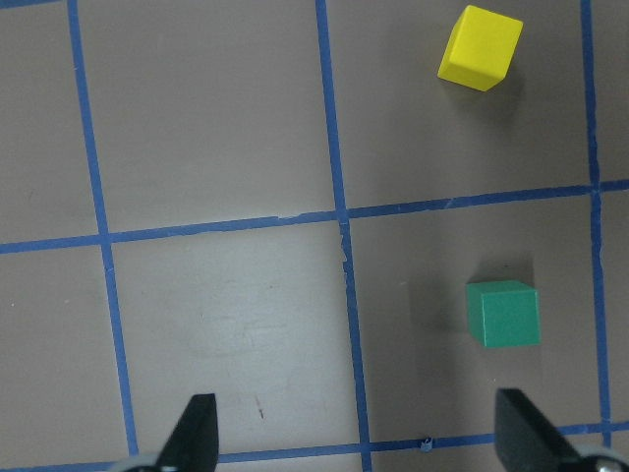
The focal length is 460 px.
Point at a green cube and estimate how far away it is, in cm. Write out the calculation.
Location: (503, 313)
Edges: (467, 314), (538, 311)
Apparent span = √((538 − 467)² + (314 − 311)²) = 71 px
Physical span ≈ 6.5 cm
Distance from the camera = focal length × physical span / apparent span = 460 × 6.5 / 71 = 42.1 cm
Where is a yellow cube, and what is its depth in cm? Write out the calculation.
Location: (481, 47)
Edges: (449, 39), (512, 60)
Apparent span = √((512 − 449)² + (60 − 39)²) = 66 px
Physical span ≈ 5.5 cm
Distance from the camera = focal length × physical span / apparent span = 460 × 5.5 / 66 = 38.3 cm
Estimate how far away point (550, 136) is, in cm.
43.4
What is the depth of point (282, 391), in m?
0.468
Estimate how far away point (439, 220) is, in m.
0.445
